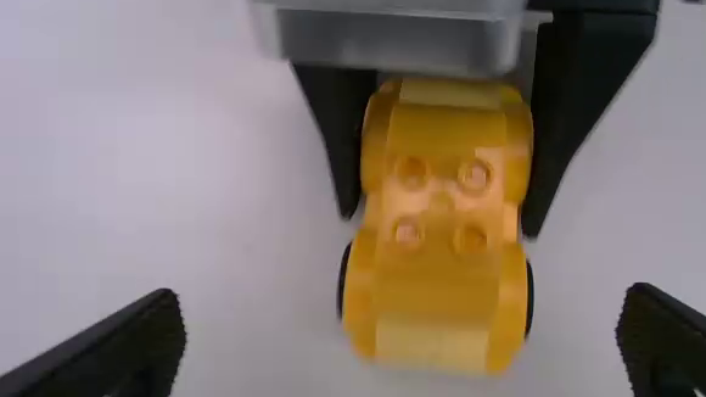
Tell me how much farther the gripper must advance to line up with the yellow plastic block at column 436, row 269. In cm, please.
3.3
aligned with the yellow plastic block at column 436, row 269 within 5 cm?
yep
